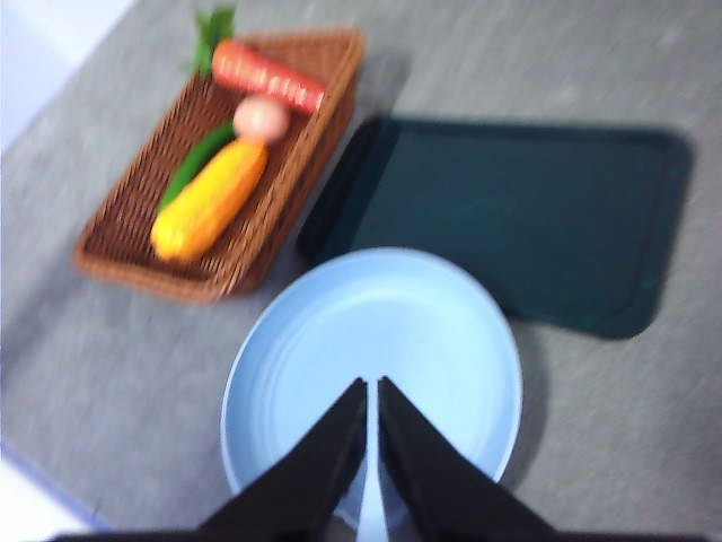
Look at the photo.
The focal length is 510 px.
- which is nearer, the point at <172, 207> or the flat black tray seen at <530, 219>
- The flat black tray seen at <530, 219>
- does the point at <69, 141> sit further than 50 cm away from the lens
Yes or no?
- Yes
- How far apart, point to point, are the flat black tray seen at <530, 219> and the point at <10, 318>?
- About 52.9 cm
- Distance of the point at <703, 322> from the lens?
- About 28.7 cm
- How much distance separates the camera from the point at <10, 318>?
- About 53.6 cm
